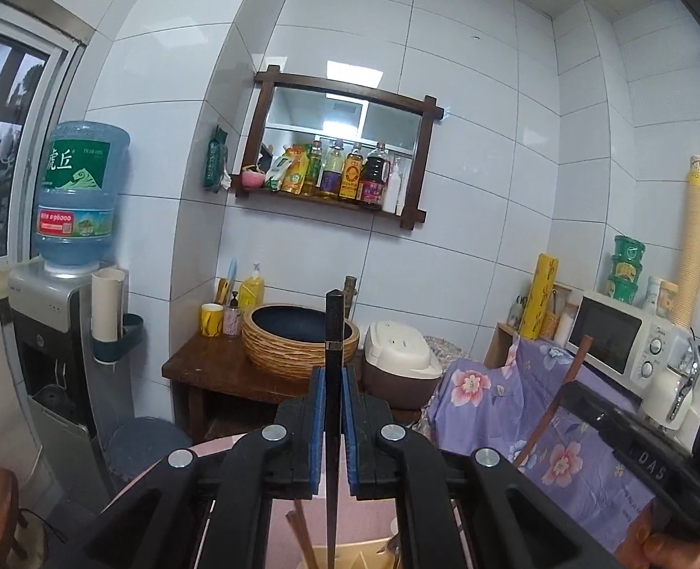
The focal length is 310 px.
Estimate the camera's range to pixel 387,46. Roughly 102.7cm
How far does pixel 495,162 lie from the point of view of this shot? Roughly 117.1cm
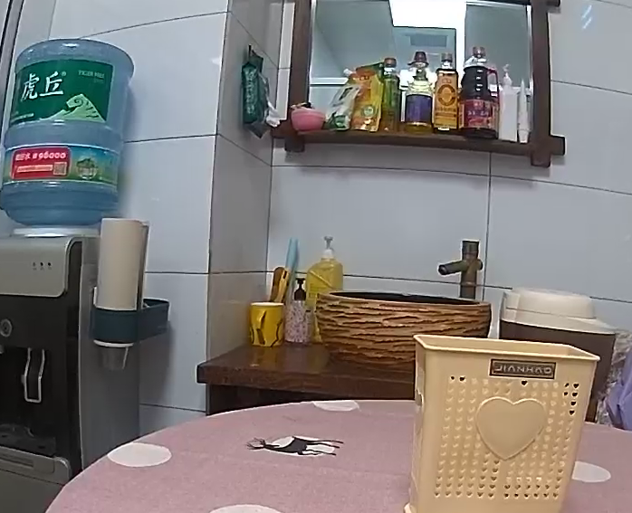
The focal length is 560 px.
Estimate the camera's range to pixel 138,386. Roughly 116.7cm
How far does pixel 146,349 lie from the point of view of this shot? Roughly 117.8cm
